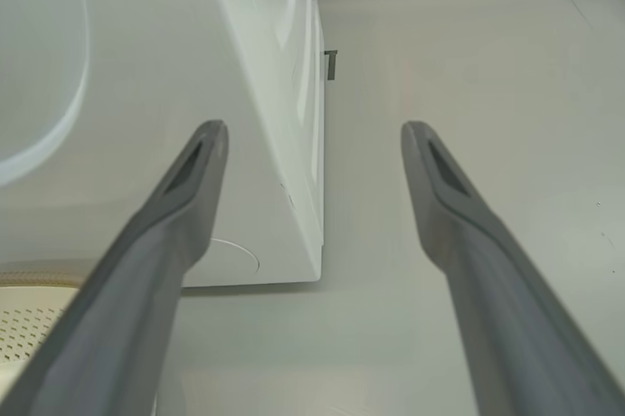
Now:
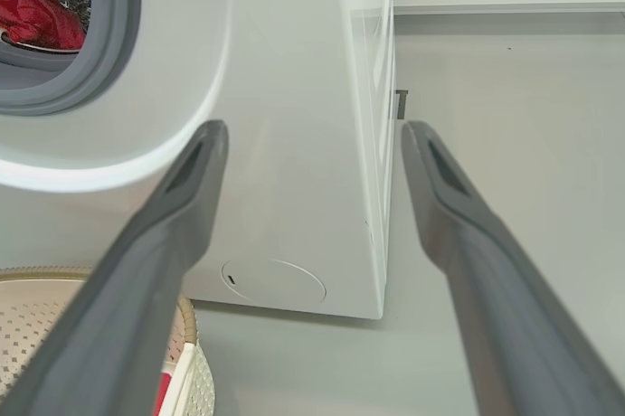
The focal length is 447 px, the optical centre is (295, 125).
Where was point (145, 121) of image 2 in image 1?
[24, 107]
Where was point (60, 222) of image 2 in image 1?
out of view
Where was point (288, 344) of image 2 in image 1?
[230, 320]
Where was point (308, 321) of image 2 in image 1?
[250, 294]
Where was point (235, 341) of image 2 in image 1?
[176, 326]
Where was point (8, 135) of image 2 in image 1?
out of view
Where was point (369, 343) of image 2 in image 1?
[311, 307]
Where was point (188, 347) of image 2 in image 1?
hidden
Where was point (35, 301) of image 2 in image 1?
out of view
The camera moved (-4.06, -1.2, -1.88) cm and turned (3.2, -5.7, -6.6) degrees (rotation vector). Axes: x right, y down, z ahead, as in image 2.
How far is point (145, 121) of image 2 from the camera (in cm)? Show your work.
In image 1: (24, 107)
Lens distortion: small
Without the rotation = (24, 107) rotated by (-3.2, 5.7, 6.6) degrees = (84, 105)
Disparity in x = 84 - 145 = -61 px
Pixels from centre = 84 - 295 = -211 px
Depth = (focal length · move right - pixels from centre · move ahead) / disparity = (447 · (-4.06) - (-211) · (-1.88)) / (-61) = (-1814.82 - 396.68) / (-61) = -2211.5 / (-61) = 36.3 cm
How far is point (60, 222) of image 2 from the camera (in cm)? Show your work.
In image 1: out of view, so can't triangulate
Depth by eye ≈ 45.4 cm
